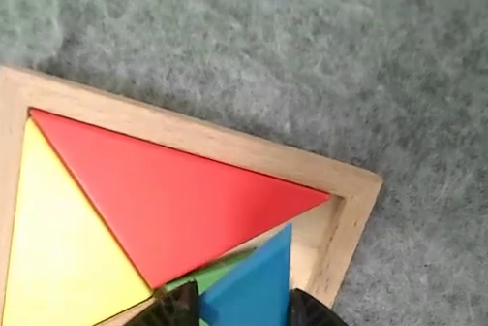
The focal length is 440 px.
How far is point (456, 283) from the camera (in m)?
0.16
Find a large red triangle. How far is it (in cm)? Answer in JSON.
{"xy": [170, 201], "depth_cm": 15.0}
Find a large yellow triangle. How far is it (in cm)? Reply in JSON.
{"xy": [64, 259], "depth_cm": 15.7}
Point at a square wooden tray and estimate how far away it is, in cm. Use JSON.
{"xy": [182, 124], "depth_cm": 14.0}
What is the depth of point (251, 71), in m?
0.14
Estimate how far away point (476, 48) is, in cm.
13.8
